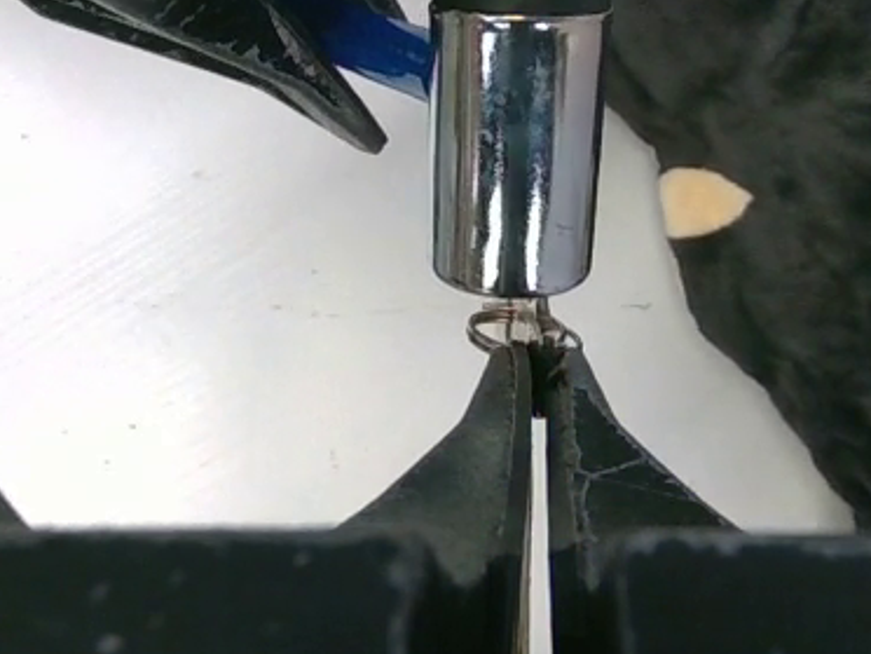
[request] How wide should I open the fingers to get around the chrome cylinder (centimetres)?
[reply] 2.3 cm
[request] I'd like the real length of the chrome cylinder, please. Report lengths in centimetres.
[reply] 3.9 cm
